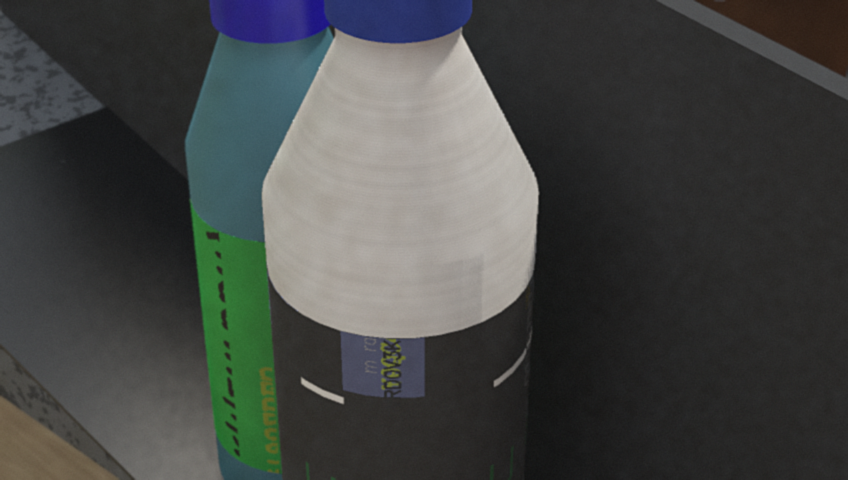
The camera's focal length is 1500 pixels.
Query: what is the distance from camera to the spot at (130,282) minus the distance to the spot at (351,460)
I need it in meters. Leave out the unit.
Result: 0.179
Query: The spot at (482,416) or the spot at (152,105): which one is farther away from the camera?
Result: spot at (152,105)
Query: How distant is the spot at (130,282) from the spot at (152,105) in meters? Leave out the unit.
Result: 0.088
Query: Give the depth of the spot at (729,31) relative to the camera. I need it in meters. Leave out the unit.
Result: 0.305
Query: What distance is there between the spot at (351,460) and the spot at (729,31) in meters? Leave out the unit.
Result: 0.126
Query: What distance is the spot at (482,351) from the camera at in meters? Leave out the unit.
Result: 0.325
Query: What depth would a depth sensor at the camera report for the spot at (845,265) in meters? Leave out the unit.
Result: 0.297
